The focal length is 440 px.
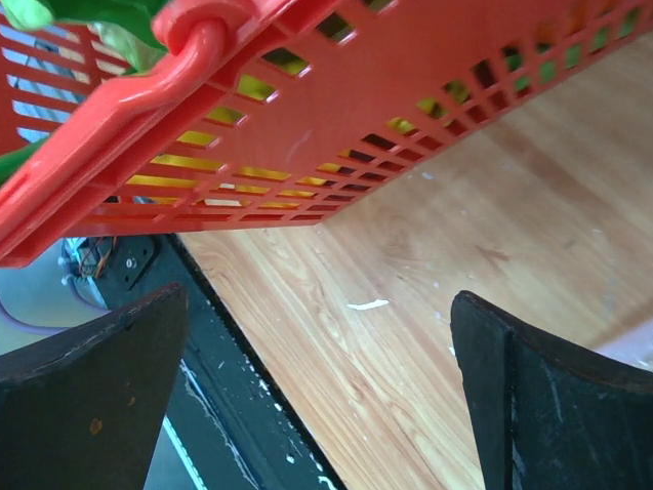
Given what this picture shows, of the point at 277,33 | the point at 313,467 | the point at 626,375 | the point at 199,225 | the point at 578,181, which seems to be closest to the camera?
the point at 626,375

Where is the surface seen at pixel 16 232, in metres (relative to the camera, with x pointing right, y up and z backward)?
(-0.105, 0.004, -0.151)

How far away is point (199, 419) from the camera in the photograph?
41.9 cm

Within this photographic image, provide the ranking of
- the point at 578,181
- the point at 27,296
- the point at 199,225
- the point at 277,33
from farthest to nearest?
the point at 27,296 > the point at 578,181 > the point at 199,225 > the point at 277,33

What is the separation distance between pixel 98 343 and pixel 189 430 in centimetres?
37.3

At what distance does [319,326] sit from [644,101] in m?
0.27

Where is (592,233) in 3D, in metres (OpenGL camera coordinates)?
(0.163, 0.007, -0.265)

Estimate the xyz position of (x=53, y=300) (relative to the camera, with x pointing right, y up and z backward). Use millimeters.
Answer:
(-344, -70, -559)

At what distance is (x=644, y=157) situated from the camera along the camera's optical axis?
0.829 ft

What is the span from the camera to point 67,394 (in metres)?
0.09

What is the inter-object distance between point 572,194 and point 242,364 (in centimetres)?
29.9

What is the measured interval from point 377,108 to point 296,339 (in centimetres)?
22.9

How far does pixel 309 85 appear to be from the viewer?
0.16 m

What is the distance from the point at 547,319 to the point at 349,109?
189mm

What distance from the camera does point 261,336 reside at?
390 mm

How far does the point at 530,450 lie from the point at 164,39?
0.12 m

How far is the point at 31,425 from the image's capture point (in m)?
0.07

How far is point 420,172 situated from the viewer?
32.4 cm

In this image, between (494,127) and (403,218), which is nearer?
(494,127)

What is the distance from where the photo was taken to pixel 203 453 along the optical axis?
16.32 inches

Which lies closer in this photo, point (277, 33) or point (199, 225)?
point (277, 33)

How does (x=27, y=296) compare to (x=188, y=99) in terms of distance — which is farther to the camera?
(x=27, y=296)

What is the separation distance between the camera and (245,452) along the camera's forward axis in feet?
1.29
